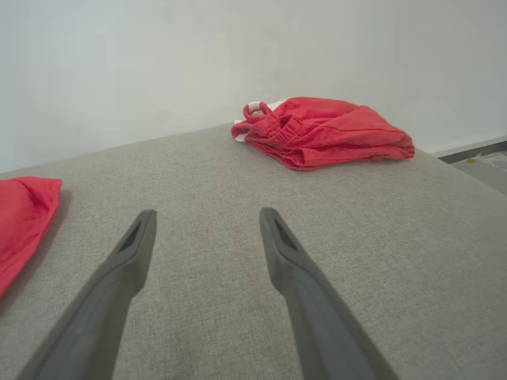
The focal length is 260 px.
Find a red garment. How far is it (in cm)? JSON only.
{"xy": [316, 133], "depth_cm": 26.5}
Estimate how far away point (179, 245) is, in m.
0.210
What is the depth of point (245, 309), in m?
0.163
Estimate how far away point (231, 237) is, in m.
0.210
